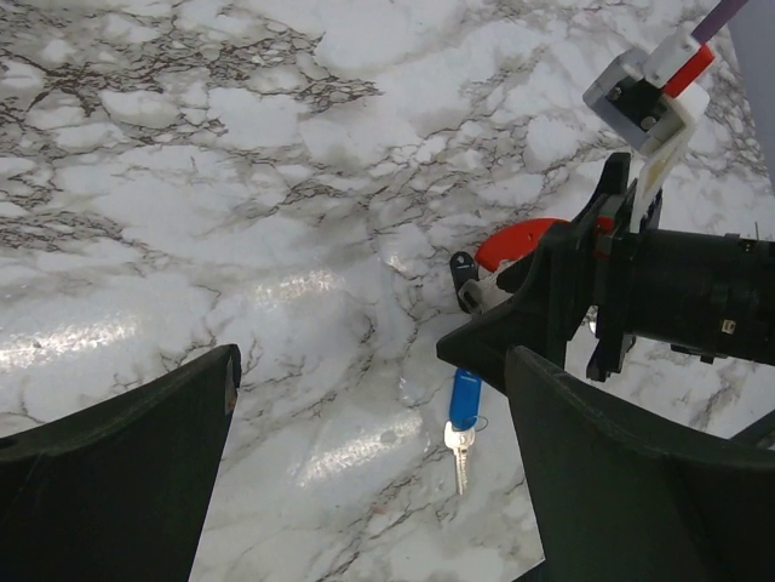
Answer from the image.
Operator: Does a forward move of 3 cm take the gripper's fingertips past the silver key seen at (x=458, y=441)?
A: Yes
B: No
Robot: B
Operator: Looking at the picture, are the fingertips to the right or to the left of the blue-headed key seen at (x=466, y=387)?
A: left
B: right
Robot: A
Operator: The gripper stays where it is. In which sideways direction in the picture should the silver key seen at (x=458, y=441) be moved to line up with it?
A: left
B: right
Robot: A
